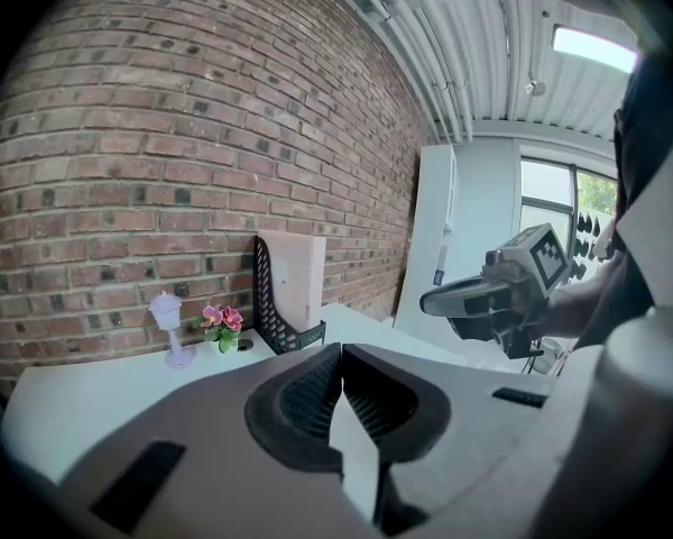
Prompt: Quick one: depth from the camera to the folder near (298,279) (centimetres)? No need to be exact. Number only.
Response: 36

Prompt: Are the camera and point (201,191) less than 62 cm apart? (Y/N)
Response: Y

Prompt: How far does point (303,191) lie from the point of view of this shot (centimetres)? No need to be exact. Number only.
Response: 56

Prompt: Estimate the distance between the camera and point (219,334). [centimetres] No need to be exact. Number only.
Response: 33

